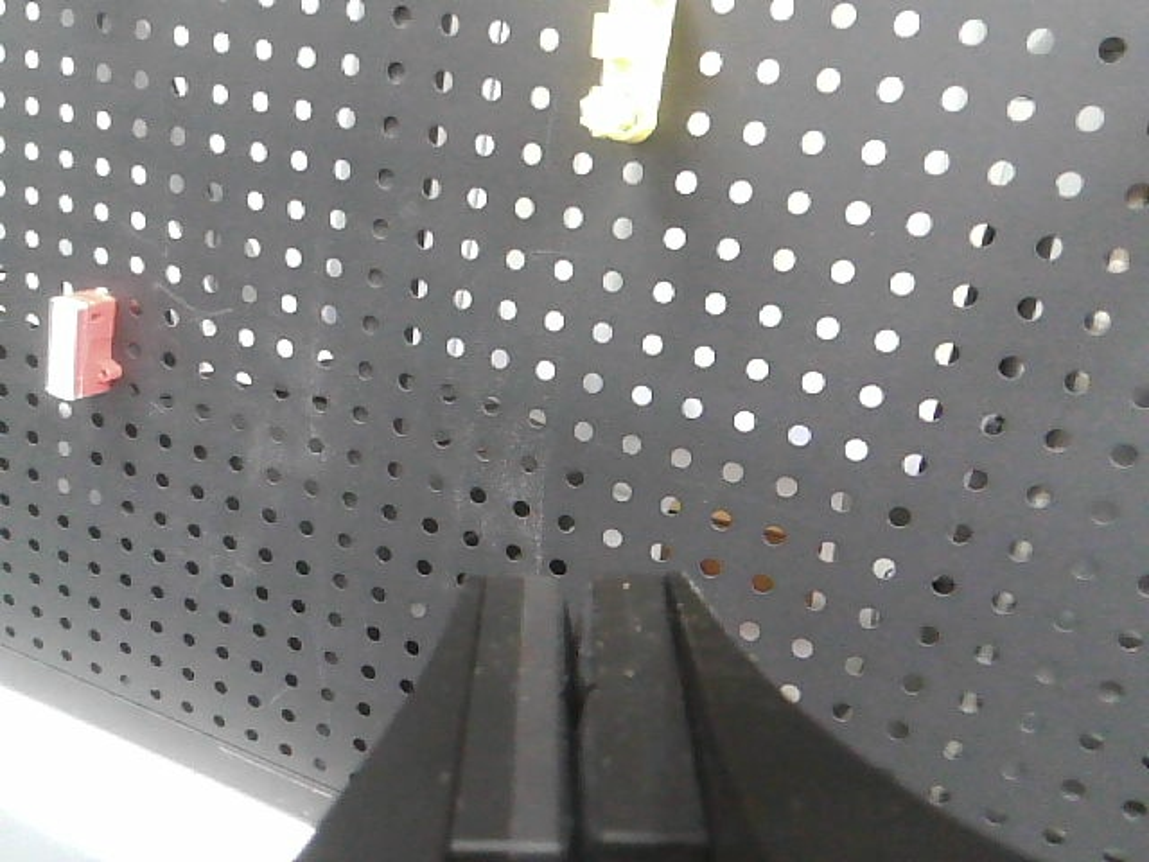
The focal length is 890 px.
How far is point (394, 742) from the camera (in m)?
0.08
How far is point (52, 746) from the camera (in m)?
0.38
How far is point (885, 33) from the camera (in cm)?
23.5
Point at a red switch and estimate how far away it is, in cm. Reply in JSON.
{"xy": [81, 343], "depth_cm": 32.3}
